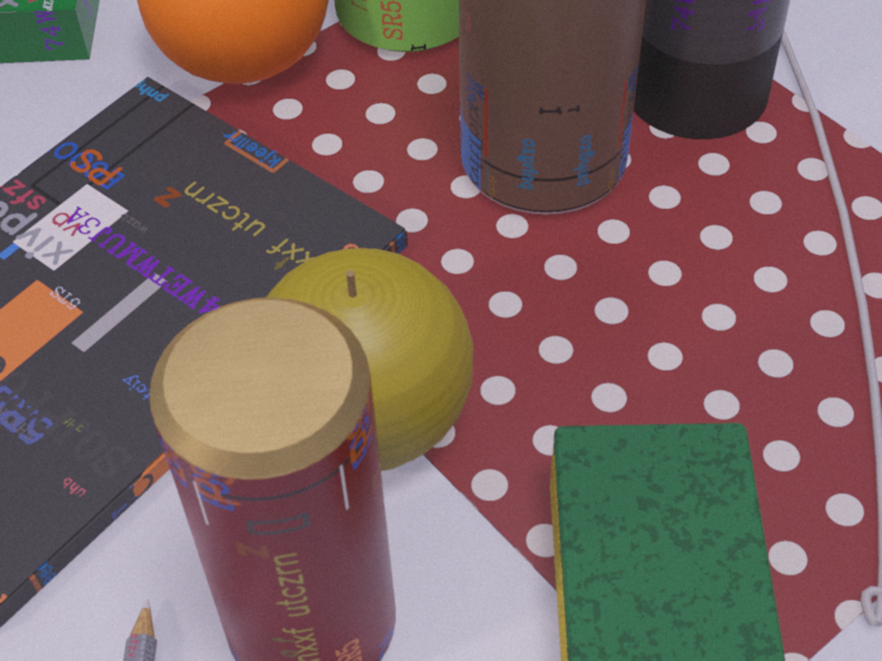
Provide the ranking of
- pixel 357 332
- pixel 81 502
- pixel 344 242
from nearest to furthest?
pixel 357 332, pixel 81 502, pixel 344 242

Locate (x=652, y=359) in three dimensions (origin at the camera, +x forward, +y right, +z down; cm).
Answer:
(49.7, 7.5, 1.0)

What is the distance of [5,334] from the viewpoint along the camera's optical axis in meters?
0.499

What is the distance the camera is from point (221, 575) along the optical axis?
36.8cm

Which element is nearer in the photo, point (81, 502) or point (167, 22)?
point (81, 502)

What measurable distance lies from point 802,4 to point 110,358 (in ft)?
1.113

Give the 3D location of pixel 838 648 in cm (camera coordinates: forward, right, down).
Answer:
(42.9, 12.2, 9.8)

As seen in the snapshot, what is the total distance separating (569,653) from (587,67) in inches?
7.93

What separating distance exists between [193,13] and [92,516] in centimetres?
20.3

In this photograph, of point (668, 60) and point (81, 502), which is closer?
point (81, 502)

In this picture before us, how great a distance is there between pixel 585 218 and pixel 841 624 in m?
0.184

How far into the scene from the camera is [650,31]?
1.758ft

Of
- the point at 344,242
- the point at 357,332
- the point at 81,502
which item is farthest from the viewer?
the point at 344,242

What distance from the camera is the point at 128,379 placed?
0.485m

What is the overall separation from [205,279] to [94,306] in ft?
0.134

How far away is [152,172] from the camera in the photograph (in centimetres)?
54.7

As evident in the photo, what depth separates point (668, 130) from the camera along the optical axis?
565 mm

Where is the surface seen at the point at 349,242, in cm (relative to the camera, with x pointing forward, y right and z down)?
(52.2, -3.4, -3.3)

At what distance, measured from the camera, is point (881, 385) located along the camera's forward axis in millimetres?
488

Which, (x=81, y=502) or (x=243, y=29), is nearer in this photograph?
(x=81, y=502)

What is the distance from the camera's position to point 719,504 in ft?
1.378

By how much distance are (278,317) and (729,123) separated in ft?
0.911

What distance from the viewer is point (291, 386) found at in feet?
1.083
